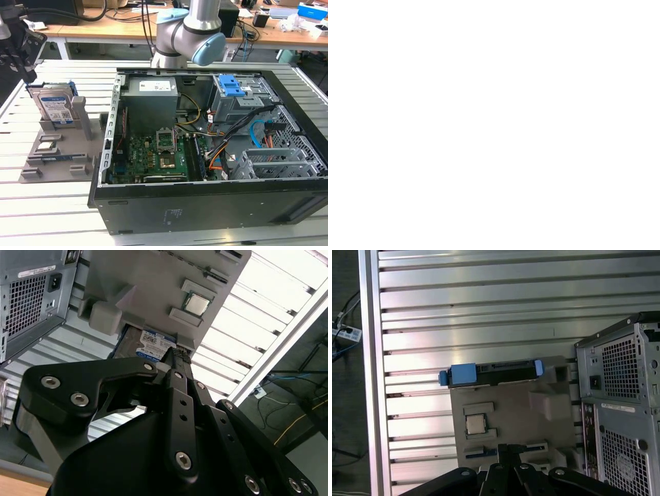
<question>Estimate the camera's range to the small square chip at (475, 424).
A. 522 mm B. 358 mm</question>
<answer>B</answer>
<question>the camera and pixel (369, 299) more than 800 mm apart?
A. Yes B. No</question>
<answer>B</answer>
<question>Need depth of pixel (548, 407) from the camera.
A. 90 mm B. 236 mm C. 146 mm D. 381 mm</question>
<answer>B</answer>
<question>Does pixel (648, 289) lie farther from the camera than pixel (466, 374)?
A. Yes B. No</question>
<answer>A</answer>
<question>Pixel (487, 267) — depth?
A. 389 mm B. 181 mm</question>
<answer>A</answer>
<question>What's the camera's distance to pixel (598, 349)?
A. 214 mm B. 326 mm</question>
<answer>B</answer>
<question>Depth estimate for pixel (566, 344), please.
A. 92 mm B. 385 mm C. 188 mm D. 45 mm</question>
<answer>B</answer>
